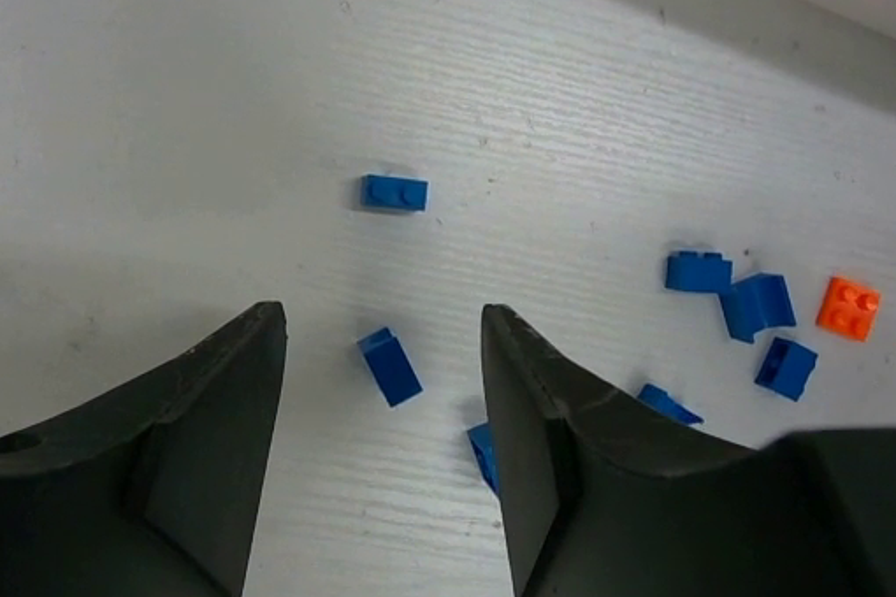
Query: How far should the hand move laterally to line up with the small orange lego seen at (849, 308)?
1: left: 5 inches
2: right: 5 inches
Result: 2
